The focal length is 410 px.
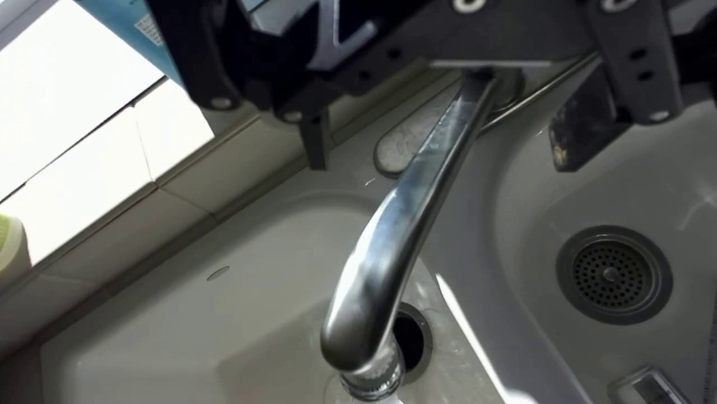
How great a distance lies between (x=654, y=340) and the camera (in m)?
0.310

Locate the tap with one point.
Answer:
(411, 207)
